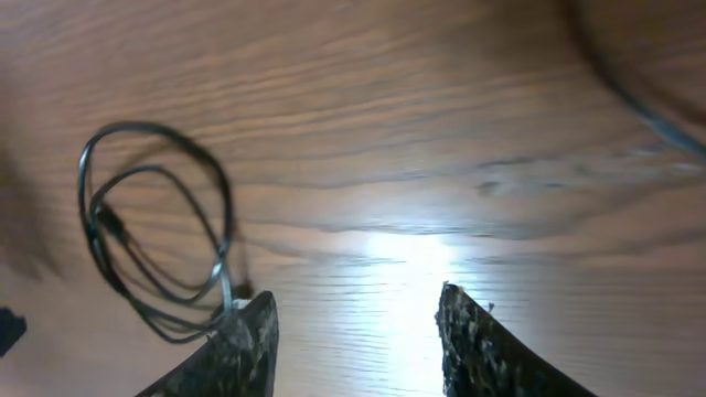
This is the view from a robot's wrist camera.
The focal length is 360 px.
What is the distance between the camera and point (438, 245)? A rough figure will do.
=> 19 cm
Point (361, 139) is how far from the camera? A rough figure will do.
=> 18 cm
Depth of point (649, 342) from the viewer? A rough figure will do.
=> 16 cm
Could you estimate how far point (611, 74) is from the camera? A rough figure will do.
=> 14 cm
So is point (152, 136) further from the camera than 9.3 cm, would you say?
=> yes
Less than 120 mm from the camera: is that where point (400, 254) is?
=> no
